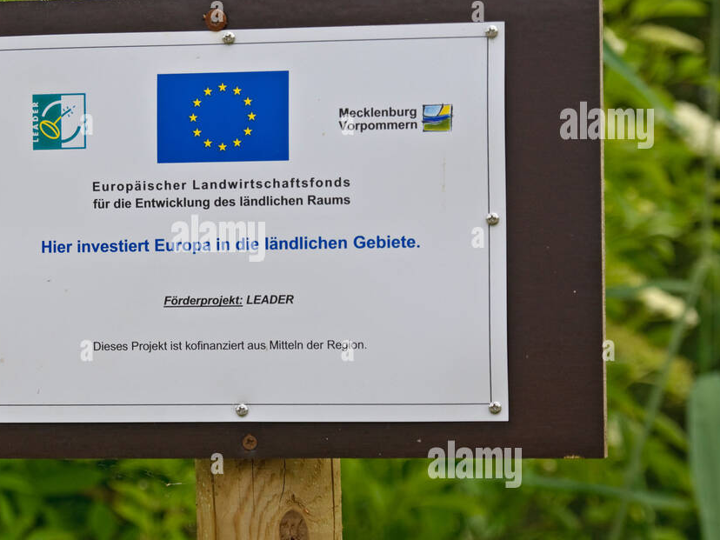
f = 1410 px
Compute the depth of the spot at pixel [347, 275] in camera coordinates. 102.7 centimetres
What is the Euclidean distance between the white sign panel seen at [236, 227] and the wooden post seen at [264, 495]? 20.7 centimetres
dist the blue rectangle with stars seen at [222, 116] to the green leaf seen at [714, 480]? 60.8 centimetres
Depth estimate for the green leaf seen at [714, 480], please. 130.0 centimetres
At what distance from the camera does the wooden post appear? 107.0 centimetres
